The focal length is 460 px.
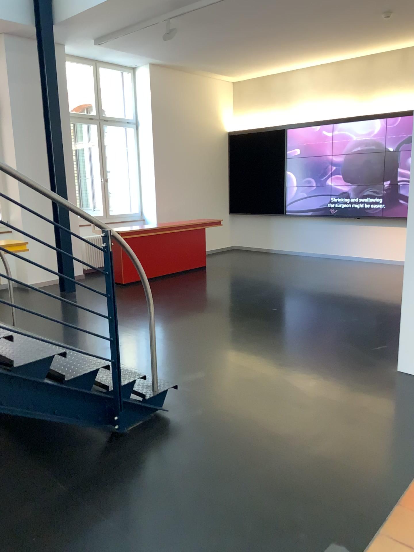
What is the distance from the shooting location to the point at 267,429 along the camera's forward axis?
3037 mm

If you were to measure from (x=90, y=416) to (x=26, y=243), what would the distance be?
3.71 feet

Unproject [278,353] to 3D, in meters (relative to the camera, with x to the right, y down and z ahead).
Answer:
(0.67, 0.78, 4.31)

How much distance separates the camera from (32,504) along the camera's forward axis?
2359 mm

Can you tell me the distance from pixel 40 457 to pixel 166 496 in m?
0.86

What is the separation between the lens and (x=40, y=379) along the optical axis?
2.63 meters

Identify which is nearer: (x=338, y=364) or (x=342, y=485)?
(x=342, y=485)

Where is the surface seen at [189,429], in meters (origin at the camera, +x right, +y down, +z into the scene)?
(-0.11, 1.06, 3.06)

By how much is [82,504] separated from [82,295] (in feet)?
3.55

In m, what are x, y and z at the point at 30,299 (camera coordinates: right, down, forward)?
(-0.91, 0.15, 2.37)

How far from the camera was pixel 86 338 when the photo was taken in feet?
8.71

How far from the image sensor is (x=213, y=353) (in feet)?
14.3

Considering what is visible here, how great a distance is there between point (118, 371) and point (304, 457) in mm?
1245

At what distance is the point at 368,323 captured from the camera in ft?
16.4

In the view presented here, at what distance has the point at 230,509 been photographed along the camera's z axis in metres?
2.31

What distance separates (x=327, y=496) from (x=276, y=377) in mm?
1448

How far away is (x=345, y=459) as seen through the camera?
270cm

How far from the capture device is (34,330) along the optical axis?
8.01 ft

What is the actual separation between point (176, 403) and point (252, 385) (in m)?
0.64
